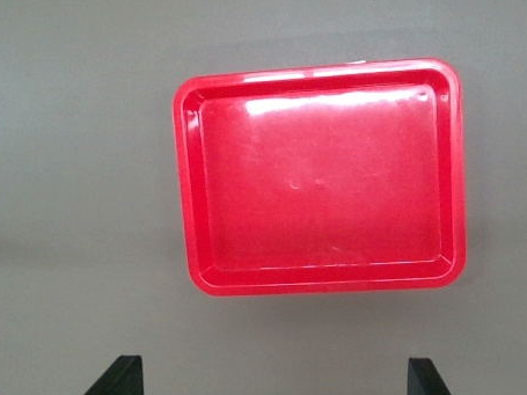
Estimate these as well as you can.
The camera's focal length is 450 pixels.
1. What vertical offset, in the gripper frame, lies between the red tray at pixel (320, 172) and the gripper's approach axis?
up 59 mm
2. Please estimate how far the red tray at pixel (320, 172) lies ahead of the gripper tips along its pointing axis.
roughly 389 mm
3. The red tray at pixel (320, 172) is to the right of the end effector, true? Return a boolean.
true
